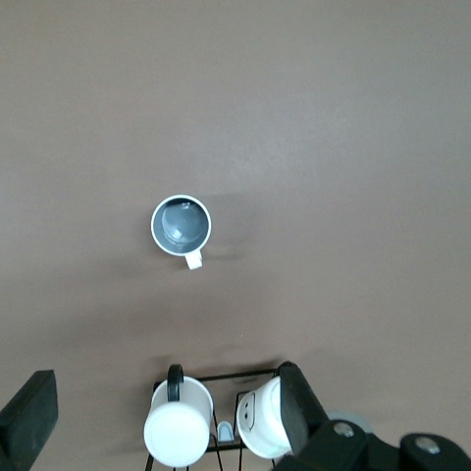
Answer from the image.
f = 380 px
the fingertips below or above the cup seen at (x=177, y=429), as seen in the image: Above.
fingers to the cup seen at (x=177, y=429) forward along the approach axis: 298 mm.
